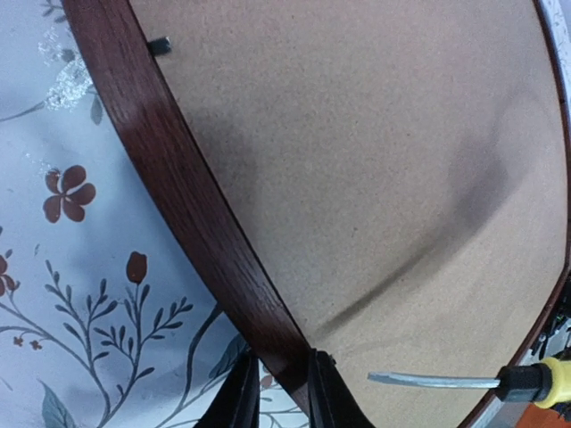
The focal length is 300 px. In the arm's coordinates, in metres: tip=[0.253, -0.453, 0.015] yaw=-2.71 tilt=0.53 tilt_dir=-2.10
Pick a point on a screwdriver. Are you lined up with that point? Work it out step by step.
Screwdriver: at (522, 390)
Going straight down, the gripper lands at: (283, 363)
Error right in the image ≈ 0.058 m
Error up in the image ≈ -0.004 m
Image right, in the arm's axes = (cos(yaw), sin(yaw)) = (cos(-2.71), sin(-2.71)) = (-0.908, -0.418)
Image up, in the arm's axes = (-sin(yaw), cos(yaw)) = (0.418, -0.908)
Move = error right × image right + error up × image up = 0.058 × (-0.908, -0.418) + (-0.004) × (0.418, -0.908) = (-0.054, -0.021) m
New position = tip + move = (0.253, -0.453) + (-0.054, -0.021) = (0.199, -0.474) m
Distance to move = √((-0.054)² + (-0.021)²) = 0.058 m
Lined up (within 0.02 m)? 0.058 ≥ 0.02, so no
